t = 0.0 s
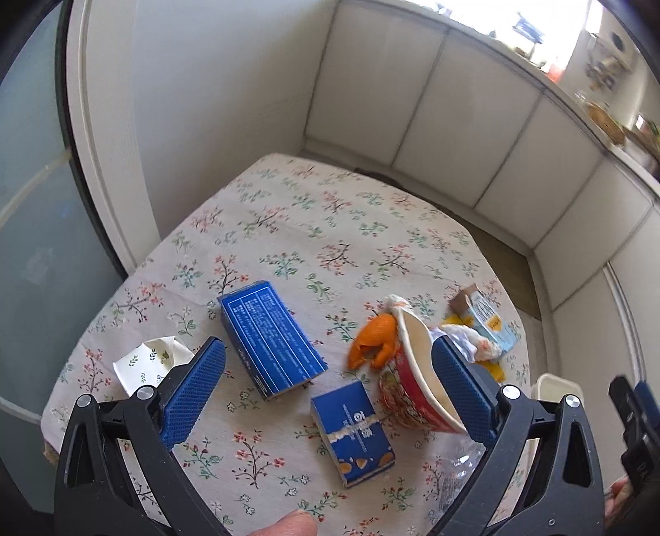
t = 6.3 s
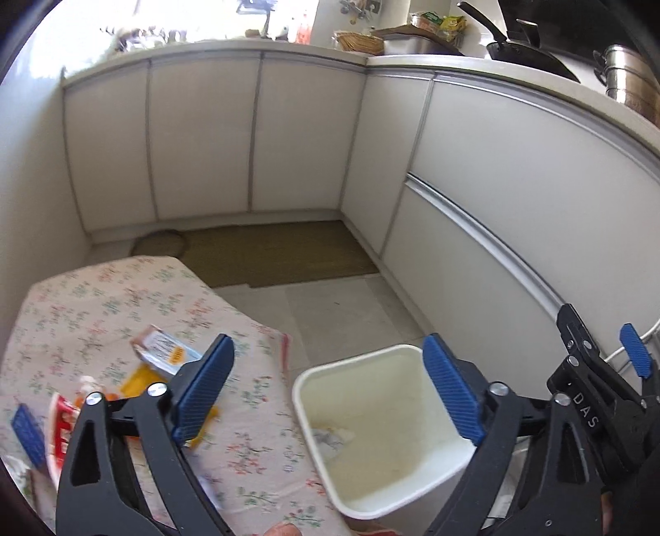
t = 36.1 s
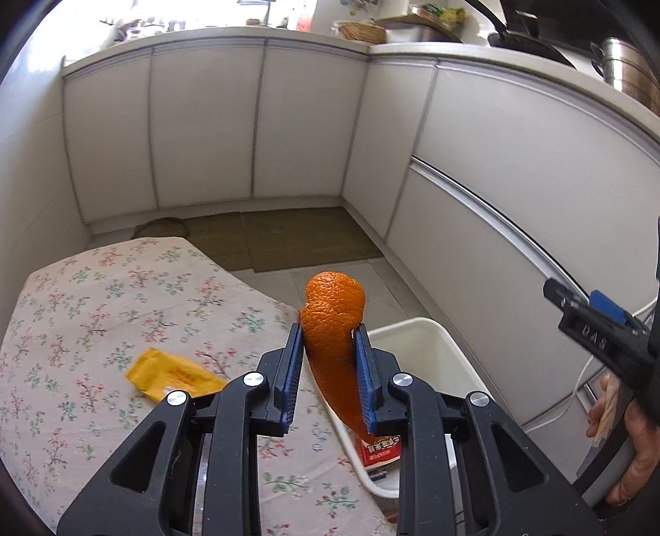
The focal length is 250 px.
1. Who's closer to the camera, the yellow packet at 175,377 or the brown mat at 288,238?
yellow packet
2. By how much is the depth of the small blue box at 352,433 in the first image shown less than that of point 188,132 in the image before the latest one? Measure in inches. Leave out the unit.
19.3
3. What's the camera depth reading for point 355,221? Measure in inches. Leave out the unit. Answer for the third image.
44.3
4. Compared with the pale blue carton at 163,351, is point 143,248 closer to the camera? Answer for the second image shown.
no
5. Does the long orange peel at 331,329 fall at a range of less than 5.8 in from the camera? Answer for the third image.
yes
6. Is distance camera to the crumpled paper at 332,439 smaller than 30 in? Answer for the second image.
yes
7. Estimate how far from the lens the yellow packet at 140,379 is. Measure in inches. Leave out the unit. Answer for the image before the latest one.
9.8
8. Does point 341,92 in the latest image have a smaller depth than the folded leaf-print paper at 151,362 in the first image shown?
no
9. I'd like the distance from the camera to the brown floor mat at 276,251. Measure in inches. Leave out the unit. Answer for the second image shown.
37.9
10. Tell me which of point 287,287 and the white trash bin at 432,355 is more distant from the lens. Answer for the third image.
point 287,287
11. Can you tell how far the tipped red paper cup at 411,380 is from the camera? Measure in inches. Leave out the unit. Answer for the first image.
7.6
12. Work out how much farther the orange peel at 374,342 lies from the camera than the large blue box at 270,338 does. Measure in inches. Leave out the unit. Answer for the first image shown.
1.9
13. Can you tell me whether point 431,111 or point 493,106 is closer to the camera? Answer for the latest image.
point 493,106
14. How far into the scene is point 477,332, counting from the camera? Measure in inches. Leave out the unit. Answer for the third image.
21.3
